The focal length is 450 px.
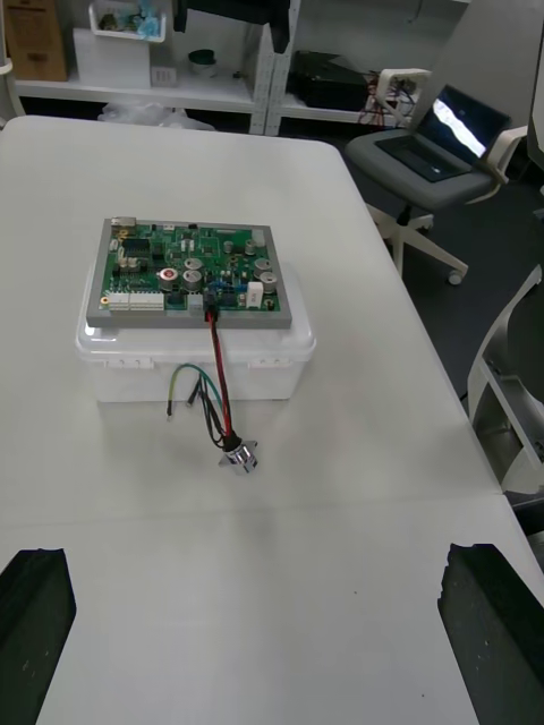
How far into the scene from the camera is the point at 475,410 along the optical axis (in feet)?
1.881

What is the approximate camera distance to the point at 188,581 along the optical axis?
41.3cm

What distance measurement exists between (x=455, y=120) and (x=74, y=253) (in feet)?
5.260

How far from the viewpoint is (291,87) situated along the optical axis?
262.9 centimetres

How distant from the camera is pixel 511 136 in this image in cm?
141.0

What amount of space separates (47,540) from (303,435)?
0.945 feet

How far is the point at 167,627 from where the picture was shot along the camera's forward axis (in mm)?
387

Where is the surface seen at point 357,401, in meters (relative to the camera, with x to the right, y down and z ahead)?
(0.116, 0.053, 0.579)

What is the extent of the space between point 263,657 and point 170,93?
273.1 cm

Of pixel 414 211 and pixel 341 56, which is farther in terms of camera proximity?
pixel 341 56

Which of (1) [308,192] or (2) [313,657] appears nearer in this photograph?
(2) [313,657]

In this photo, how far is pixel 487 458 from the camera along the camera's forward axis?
1.820 ft

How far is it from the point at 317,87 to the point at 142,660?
281.5cm

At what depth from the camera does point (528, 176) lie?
2787mm

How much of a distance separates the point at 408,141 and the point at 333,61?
4.445ft

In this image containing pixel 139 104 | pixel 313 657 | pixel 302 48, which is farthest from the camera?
pixel 302 48

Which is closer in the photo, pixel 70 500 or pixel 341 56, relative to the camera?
pixel 70 500

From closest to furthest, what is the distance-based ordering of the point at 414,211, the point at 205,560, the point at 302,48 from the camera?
the point at 205,560
the point at 414,211
the point at 302,48

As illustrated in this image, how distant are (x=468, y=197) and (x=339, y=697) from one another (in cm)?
163.7

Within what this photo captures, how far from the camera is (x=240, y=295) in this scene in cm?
44.9

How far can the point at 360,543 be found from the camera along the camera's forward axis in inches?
18.11

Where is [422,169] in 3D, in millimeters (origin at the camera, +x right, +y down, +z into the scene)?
(563, -701, 1614)

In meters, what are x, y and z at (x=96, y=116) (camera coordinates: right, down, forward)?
(-0.933, -1.336, 2.400)
